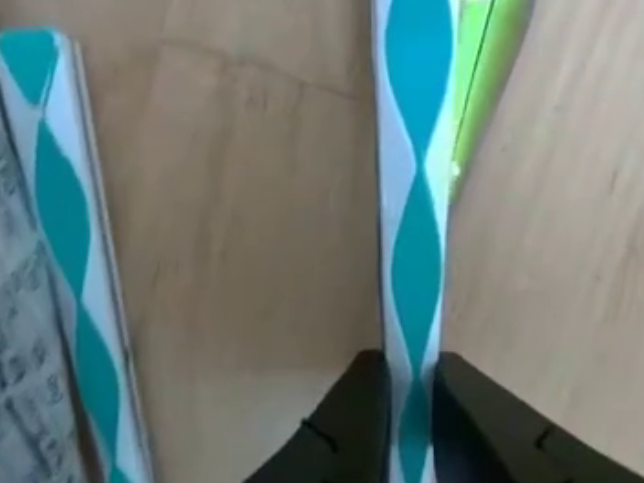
Euclidean distance the surface at [70, 375] to the surface at [425, 286]	6.2 cm
measured depth of the surface at [24, 304]	8.9 cm
d(the surface at [268, 350], the surface at [469, 324])	3.9 cm
the surface at [469, 324] z-depth	11.4 cm
true distance the surface at [198, 119] to the surface at [557, 96]	6.5 cm
